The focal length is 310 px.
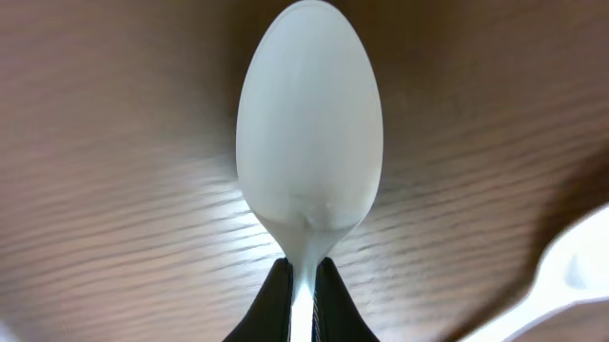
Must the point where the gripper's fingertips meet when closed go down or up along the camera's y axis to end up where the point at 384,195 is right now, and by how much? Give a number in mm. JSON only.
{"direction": "up", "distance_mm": 26}

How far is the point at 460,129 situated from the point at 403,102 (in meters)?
0.019

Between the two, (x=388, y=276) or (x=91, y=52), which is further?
(x=388, y=276)

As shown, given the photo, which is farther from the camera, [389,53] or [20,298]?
[20,298]

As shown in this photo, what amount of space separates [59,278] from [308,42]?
139 millimetres

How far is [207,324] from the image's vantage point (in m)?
0.133

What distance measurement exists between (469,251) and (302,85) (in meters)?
0.088

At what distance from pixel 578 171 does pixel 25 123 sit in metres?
0.177

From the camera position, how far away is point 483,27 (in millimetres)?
81

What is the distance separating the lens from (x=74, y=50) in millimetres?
89

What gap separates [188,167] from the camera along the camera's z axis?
0.103 m

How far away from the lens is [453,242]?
0.109 meters

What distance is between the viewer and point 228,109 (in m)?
0.094

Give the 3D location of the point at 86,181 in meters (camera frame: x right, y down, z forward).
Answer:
(-0.075, 0.004, 0.107)

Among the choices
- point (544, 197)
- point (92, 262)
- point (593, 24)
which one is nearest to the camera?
point (593, 24)

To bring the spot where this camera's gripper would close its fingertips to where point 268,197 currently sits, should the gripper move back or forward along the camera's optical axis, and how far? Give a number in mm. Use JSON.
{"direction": "back", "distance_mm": 18}

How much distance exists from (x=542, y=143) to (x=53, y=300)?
0.196m

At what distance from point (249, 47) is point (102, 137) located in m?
0.057

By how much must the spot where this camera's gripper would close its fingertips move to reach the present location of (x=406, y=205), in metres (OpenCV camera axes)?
(0.036, -0.023, 0.009)

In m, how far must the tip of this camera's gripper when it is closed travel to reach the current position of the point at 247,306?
0.045

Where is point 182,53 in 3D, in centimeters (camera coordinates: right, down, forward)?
(-3.4, -3.3, 8.8)

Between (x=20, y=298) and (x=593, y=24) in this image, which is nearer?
(x=593, y=24)

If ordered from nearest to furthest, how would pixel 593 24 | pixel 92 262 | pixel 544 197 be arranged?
1. pixel 593 24
2. pixel 544 197
3. pixel 92 262

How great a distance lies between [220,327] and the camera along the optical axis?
13.3cm

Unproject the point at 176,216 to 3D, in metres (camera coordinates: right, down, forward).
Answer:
(-0.045, 0.017, 0.111)

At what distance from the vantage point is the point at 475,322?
0.124 meters

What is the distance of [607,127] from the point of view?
90mm
